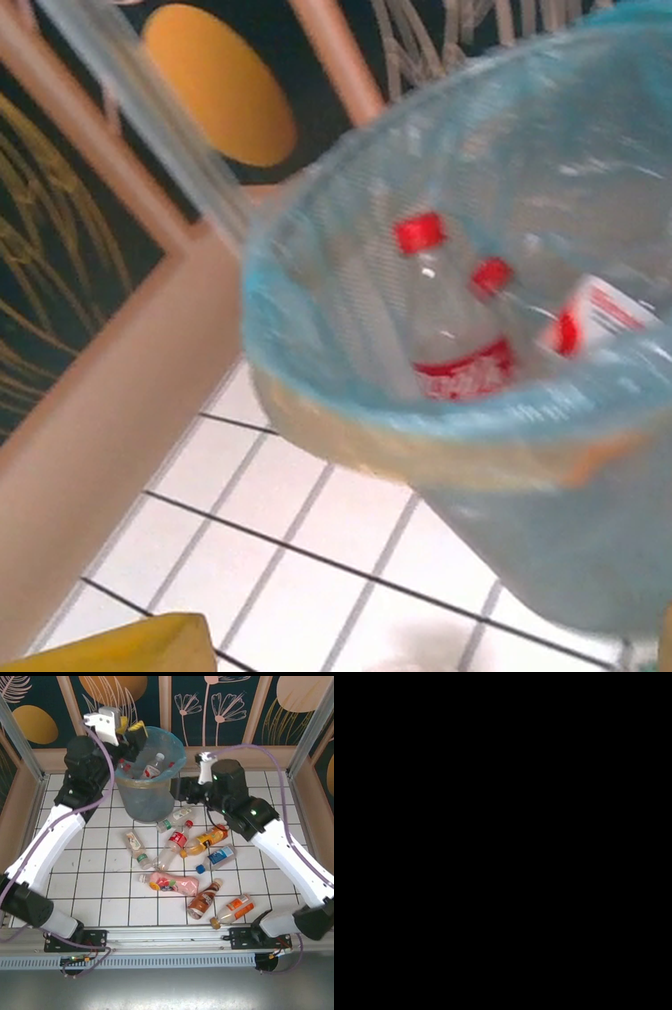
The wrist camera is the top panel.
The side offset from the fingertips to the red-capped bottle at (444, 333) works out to 0.6 in to the right.
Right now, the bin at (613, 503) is 8.7 in from the gripper tips.
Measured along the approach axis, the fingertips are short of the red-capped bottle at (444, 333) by 13.2 in.
